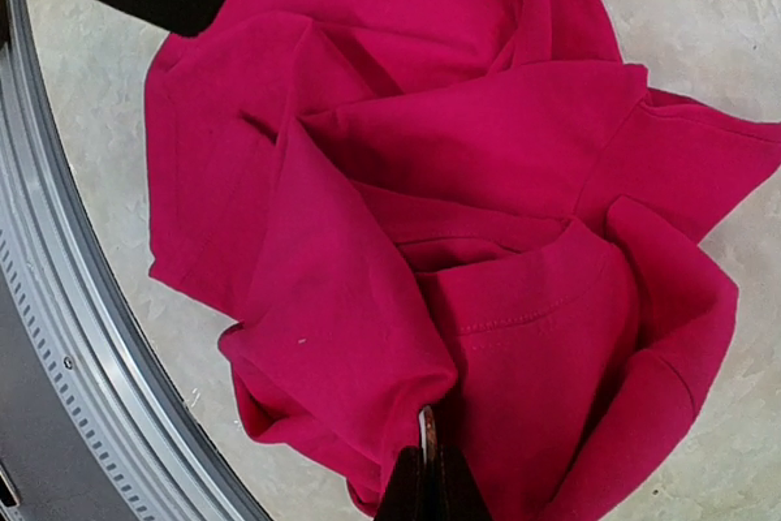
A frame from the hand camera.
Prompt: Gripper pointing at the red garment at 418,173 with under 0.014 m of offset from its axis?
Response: No

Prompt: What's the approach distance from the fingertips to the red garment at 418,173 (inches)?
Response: Around 4.4 in

